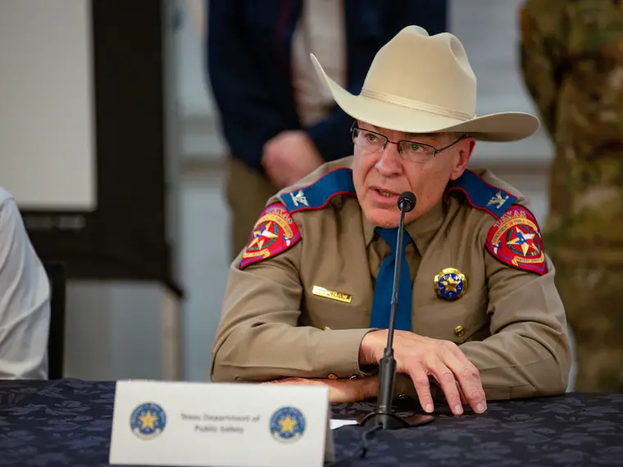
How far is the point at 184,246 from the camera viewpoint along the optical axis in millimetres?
10640

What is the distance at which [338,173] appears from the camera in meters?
5.17

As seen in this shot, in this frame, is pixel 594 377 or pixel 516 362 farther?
pixel 594 377

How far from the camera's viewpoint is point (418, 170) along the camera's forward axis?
15.8ft

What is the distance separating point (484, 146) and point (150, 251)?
2382 millimetres

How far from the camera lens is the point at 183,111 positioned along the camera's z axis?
10.3 metres

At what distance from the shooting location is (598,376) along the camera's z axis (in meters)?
7.45

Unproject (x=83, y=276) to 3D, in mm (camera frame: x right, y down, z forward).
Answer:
(-823, 155, 8304)

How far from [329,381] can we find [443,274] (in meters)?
0.57

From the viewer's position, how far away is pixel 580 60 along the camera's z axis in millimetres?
7294

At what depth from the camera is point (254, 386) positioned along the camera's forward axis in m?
3.36

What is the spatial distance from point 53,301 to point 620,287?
261 cm

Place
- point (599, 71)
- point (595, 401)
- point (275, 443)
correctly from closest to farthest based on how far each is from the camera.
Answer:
point (275, 443) → point (595, 401) → point (599, 71)

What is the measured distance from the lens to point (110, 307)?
33.4 ft

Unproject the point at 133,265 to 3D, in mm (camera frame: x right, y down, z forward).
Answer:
(-642, 114, 8288)

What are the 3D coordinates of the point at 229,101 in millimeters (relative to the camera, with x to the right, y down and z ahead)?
(-266, -432, 7519)

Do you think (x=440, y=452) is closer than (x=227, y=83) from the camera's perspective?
Yes

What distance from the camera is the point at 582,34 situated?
7235mm

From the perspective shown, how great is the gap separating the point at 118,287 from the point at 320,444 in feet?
23.1

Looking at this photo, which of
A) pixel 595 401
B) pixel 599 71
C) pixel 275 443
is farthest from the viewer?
pixel 599 71

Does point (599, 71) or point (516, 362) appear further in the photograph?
point (599, 71)

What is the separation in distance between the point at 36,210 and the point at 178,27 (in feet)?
2.87

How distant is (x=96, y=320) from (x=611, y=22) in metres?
3.65
